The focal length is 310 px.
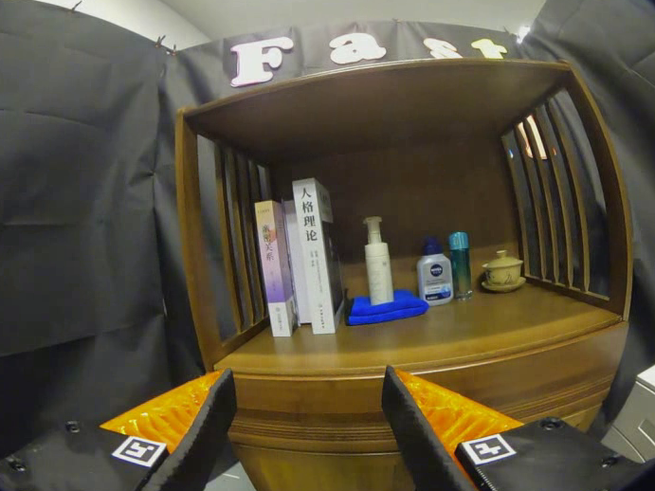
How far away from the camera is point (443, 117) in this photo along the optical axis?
0.48m

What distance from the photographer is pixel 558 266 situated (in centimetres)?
43.9

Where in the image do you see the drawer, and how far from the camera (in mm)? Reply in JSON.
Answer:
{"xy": [317, 395], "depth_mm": 308}

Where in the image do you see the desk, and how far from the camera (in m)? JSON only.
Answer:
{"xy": [460, 327], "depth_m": 0.400}

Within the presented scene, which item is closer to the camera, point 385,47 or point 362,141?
point 362,141

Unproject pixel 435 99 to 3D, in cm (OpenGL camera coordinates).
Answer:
(16.8, 25.8, -40.7)

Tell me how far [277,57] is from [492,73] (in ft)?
3.62

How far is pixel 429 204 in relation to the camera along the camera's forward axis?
25.02 inches

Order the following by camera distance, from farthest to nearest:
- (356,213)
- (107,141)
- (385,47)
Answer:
(385,47) → (107,141) → (356,213)

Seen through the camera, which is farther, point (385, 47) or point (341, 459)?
point (385, 47)

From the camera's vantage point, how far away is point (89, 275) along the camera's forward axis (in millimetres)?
650

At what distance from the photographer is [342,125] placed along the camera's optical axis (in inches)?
19.36

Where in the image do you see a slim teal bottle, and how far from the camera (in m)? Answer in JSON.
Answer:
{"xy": [460, 264], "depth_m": 0.534}

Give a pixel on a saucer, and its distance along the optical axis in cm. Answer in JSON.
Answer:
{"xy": [503, 288], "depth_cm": 51.4}

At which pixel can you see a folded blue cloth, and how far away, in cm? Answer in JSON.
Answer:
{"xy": [387, 309], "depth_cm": 48.7}

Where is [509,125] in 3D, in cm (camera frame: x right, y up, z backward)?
(37.8, 28.4, -51.5)

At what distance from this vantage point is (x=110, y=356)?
0.63m

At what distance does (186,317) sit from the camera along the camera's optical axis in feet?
2.76

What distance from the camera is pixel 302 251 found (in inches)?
18.65

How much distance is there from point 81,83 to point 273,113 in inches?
35.27

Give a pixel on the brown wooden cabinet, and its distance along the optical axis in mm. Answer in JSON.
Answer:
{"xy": [339, 430], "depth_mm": 301}

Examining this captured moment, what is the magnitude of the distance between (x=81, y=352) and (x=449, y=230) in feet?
3.12

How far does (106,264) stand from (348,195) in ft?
2.25
